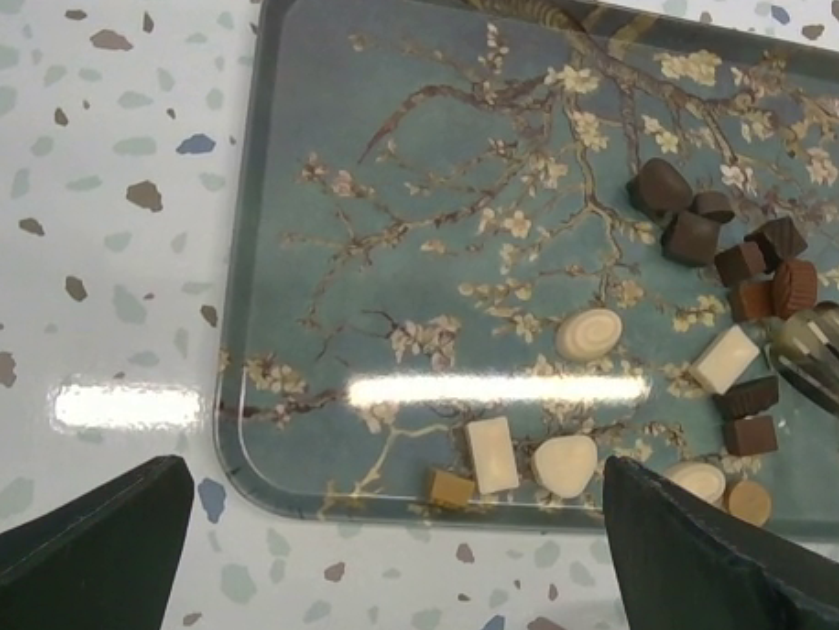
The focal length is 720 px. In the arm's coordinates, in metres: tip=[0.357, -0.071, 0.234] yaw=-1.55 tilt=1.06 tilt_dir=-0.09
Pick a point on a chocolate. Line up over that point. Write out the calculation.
Chocolate: pixel (748, 436)
Where the gripper would land: (329, 491)
Gap right in the image ≈ 0.224 m
Gap up in the image ≈ 0.028 m
Image right, in the arm's axes = (cos(yaw), sin(yaw)) = (cos(-1.55), sin(-1.55)) = (0.021, -1.000)
Image up, in the arm's axes = (-sin(yaw), cos(yaw)) = (1.000, 0.021)
Move = gap right × image right + gap up × image up = 0.224 × (0.021, -1.000) + 0.028 × (1.000, 0.021) = (0.033, -0.223) m
Goal = tip + move = (0.357, -0.071) + (0.033, -0.223) = (0.390, -0.294) m
Length of the move = √(0.033² + (-0.223)²) = 0.225 m
Lined up already (within 0.02 m)? 0.225 ≥ 0.02, so no
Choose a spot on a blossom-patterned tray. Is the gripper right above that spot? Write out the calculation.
Blossom-patterned tray: pixel (451, 130)
Where the gripper would land: (329, 491)
Gap right in the image ≈ 0.062 m
Gap up in the image ≈ 0.199 m
Image right, in the arm's axes = (cos(yaw), sin(yaw)) = (cos(-1.55), sin(-1.55)) = (0.021, -1.000)
Image up, in the arm's axes = (-sin(yaw), cos(yaw)) = (1.000, 0.021)
Move = gap right × image right + gap up × image up = 0.062 × (0.021, -1.000) + 0.199 × (1.000, 0.021) = (0.200, -0.058) m
Goal = tip + move = (0.357, -0.071) + (0.200, -0.058) = (0.557, -0.129) m
Length of the move = √(0.200² + (-0.058)²) = 0.208 m
Lined up (within 0.02 m)? 0.208 ≥ 0.02, so no
